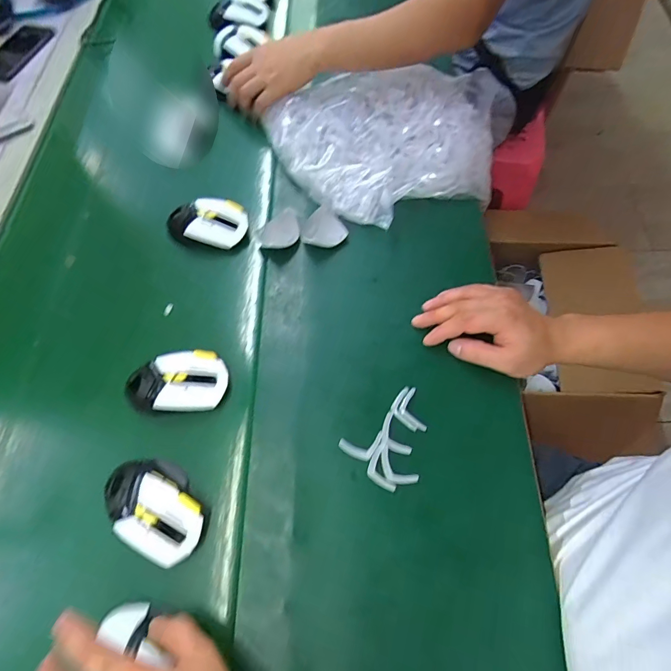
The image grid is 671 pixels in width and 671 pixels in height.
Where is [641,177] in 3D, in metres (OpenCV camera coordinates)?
(0.996, -0.513, 1.306)

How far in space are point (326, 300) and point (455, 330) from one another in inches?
6.28

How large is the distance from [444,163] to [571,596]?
1.680ft

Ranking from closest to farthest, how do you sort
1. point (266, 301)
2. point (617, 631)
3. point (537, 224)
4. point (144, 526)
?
point (617, 631) → point (144, 526) → point (266, 301) → point (537, 224)

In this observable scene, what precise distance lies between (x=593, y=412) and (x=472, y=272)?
338mm

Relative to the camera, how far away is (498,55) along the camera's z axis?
0.713 m

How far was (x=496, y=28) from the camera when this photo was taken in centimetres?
66.5

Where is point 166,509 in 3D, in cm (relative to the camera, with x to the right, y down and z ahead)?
(-16.4, 16.9, 39.1)

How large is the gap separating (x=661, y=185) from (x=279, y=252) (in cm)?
142.6

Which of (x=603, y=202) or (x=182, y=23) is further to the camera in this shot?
(x=603, y=202)

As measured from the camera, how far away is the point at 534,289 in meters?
0.917

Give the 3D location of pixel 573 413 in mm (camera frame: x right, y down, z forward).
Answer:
(401, 132, 678)

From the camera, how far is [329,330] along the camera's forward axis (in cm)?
47.8

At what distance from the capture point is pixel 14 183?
0.596 metres

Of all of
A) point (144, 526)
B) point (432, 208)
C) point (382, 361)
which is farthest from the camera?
point (432, 208)

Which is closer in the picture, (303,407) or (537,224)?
(303,407)

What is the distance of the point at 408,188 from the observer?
1.819 ft

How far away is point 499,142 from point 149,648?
3.366ft

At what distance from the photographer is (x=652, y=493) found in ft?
0.988

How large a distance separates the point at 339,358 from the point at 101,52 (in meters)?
0.781

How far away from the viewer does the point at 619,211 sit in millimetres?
1305

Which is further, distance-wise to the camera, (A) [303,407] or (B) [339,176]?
(B) [339,176]

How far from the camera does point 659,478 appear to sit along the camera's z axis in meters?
0.301
